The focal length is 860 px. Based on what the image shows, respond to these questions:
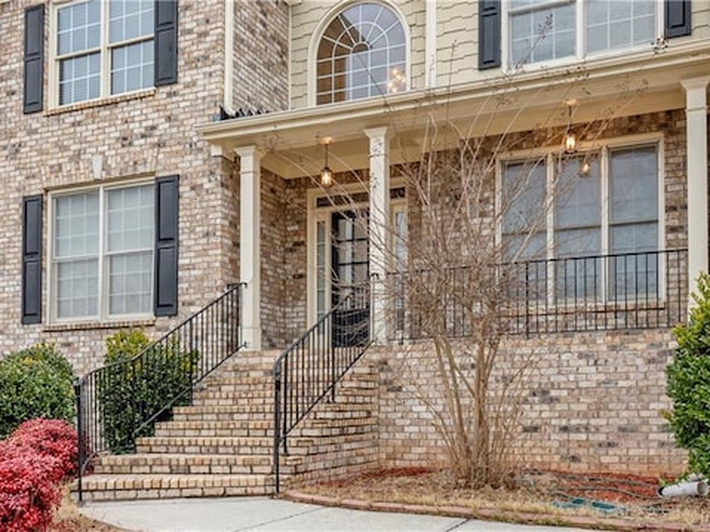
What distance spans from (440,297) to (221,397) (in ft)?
10.8

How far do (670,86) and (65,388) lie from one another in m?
7.30

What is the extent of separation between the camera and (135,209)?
11.4 metres

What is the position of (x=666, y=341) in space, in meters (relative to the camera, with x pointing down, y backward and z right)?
(0.72, -8.21, 2.94)

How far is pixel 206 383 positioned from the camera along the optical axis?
9792mm

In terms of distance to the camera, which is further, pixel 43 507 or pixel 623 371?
pixel 623 371

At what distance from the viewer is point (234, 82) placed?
36.1ft

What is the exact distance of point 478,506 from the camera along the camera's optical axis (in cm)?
608

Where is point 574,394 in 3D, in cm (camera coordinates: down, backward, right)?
(126, -847, 214)

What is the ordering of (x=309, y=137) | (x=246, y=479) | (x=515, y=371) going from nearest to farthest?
(x=246, y=479) < (x=515, y=371) < (x=309, y=137)

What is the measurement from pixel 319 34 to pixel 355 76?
86 centimetres

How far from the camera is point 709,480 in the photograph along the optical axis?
242 inches

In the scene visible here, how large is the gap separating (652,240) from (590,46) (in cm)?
245

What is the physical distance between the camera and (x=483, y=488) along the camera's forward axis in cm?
686

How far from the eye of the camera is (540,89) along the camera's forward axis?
9.12 m

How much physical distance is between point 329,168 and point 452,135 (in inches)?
71.7

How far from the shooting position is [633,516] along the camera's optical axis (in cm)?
577

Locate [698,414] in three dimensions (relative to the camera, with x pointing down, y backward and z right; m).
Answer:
(1.05, -6.16, 2.44)

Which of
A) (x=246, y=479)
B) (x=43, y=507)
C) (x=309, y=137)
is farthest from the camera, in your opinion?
(x=309, y=137)

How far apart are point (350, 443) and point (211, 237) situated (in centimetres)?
350

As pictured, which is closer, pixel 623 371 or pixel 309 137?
pixel 623 371

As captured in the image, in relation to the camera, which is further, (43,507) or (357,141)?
(357,141)

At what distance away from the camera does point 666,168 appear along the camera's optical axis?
375 inches
